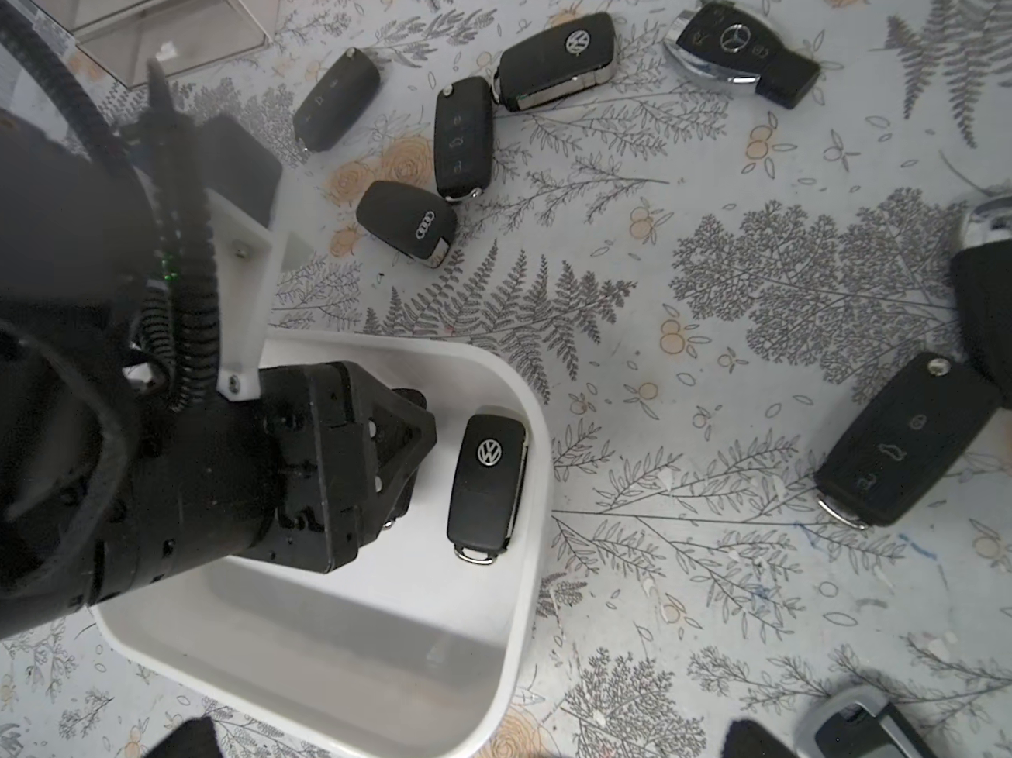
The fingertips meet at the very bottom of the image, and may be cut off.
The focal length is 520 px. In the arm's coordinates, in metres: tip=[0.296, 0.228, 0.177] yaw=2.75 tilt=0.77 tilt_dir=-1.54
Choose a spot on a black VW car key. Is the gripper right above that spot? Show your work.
Black VW car key: at (485, 485)
Going straight down, the gripper lands at: (600, 648)
Error right in the picture ≈ -0.050 m
Error up in the picture ≈ 0.070 m
Picture right, in the arm's axes = (cos(yaw), sin(yaw)) = (cos(2.75), sin(2.75)) = (-0.924, 0.382)
Picture up, in the arm's axes = (-sin(yaw), cos(yaw)) = (-0.382, -0.924)
Move = error right × picture right + error up × picture up = -0.050 × (-0.924, 0.382) + 0.070 × (-0.382, -0.924) = (0.019, -0.084) m
Goal = tip + move = (0.296, 0.228) + (0.019, -0.084) = (0.315, 0.144) m
Distance to move = √(0.019² + (-0.084)²) = 0.086 m
Lined up (within 0.02 m)? 0.086 ≥ 0.02, so no
